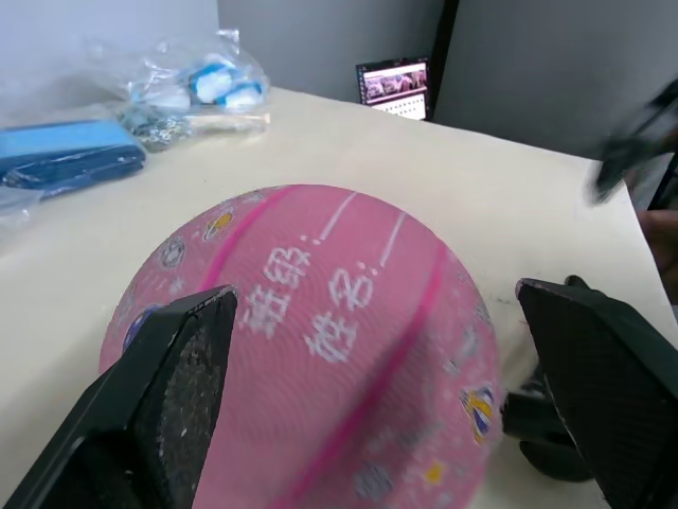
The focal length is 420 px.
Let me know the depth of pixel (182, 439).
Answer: 6.8 centimetres
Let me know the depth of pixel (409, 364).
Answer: 11.6 centimetres
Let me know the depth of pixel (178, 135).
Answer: 53.2 centimetres
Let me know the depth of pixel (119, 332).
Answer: 14.4 centimetres
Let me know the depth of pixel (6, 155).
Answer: 36.1 centimetres
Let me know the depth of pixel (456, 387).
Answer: 12.4 centimetres
